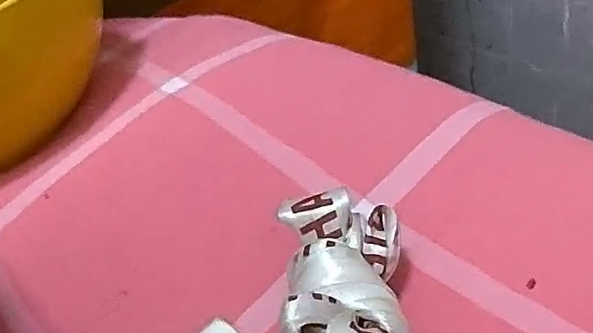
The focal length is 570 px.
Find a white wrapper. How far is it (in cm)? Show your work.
Location: (344, 321)
Edge pixels: (283, 308), (393, 292)
Apparent size = sqrt((393 - 283)^2 + (308 - 292)^2) = 111 px
Physical size ≈ 2.5 cm
Distance from the camera = focal length * physical size / apparent size = 570 * 2.5 / 111 = 12.8 cm
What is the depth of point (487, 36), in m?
0.594
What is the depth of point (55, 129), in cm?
21.2
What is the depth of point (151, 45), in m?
0.249
